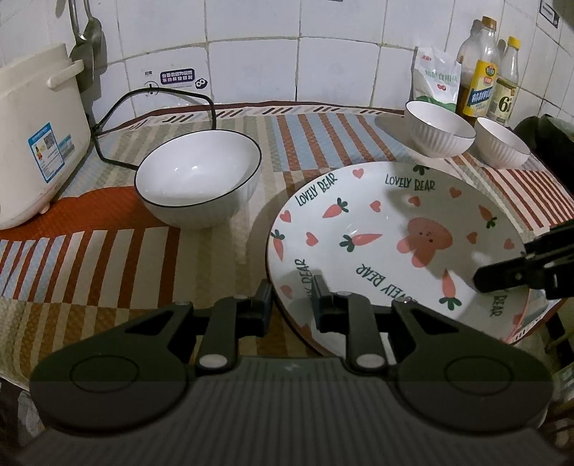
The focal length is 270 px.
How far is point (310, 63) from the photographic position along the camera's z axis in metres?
0.41

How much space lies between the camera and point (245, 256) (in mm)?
233

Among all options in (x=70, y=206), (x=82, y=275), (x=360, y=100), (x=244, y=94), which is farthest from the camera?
(x=360, y=100)

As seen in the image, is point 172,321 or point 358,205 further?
point 358,205

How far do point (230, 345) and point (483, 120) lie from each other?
53.3 centimetres

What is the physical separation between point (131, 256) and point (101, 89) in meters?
0.36

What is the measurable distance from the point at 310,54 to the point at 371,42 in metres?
0.12

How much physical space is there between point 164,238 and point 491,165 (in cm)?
50.3

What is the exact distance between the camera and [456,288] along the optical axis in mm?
178

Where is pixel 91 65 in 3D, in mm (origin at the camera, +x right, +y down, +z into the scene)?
(-324, -255, 290)

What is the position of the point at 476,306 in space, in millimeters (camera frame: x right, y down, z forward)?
(145, 67, 163)

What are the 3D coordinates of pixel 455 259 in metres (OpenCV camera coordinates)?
(0.138, 0.032, 0.190)

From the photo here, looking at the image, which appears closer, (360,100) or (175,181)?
(175,181)

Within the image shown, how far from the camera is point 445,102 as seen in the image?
0.43 meters

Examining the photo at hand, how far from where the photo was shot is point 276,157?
1.102ft

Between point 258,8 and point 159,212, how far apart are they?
35.7cm

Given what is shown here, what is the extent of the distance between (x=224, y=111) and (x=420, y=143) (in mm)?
322

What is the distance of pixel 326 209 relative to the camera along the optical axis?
0.701 ft

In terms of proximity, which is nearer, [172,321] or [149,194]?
[172,321]

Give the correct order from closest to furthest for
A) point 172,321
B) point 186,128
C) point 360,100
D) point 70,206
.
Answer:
point 172,321 → point 70,206 → point 186,128 → point 360,100

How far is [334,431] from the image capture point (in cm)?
3.9

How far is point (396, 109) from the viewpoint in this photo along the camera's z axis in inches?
19.43

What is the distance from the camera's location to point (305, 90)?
17.64 inches
